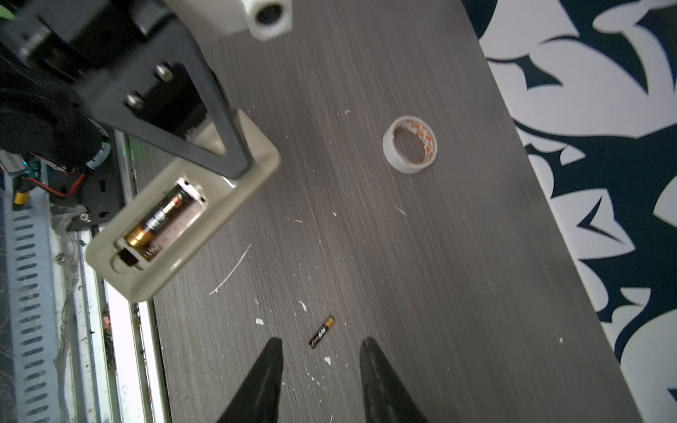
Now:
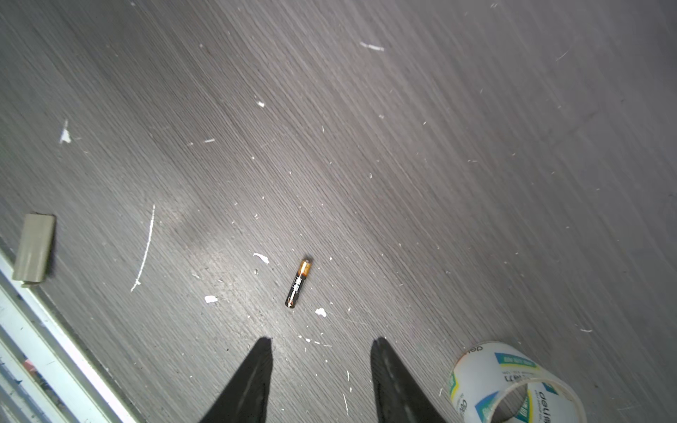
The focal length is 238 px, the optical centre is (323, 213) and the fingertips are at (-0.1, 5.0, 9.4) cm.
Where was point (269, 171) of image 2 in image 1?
[326, 253]
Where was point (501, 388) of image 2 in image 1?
out of view
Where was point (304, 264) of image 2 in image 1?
[330, 319]
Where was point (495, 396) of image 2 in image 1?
out of view
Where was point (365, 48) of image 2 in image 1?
[397, 210]
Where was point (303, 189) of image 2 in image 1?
[342, 272]
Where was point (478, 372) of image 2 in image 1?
out of view
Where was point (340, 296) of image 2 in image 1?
[343, 353]
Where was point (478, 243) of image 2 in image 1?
[434, 349]
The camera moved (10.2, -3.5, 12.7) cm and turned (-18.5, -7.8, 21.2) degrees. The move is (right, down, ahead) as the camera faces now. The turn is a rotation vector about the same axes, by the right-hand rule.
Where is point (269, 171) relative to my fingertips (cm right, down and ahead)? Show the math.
In image 1: (326, 253)
Lens distortion: small
With the camera's turn undone = (326, 253) rotated by (18.5, 7.8, -21.2) degrees = (358, 167)
Shift in x = 358 - 269 = 89 px
Pixels from centre = 358 - 323 = 35 px
Depth = (focal length * move right - pixels from centre * move ahead) / shift = (238 * 10.2 - 35 * 12.7) / 89 = (2427.6 - 444.5) / 89 = 1983.1 / 89 = 22.3 cm
Right of the camera ≈ -5.0 cm
Down from the camera ≈ -3.8 cm
Offset = (right, down, depth) - fingertips = (-5.0, -3.8, 22.3) - (-0.1, 5.0, 9.4) = (-4.9, -8.8, 12.9) cm
Between the fingers? no
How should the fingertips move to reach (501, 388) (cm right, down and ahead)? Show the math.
In image 1: out of view, so can't triangulate
Depth ≈ 19.2 cm
Right of the camera ≈ 14.5 cm
Down from the camera ≈ 13.2 cm
Offset = (right, down, depth) - fingertips = (14.5, 13.2, 19.2) - (-0.1, 5.0, 9.4) = (14.6, 8.2, 9.8) cm
Between the fingers? no
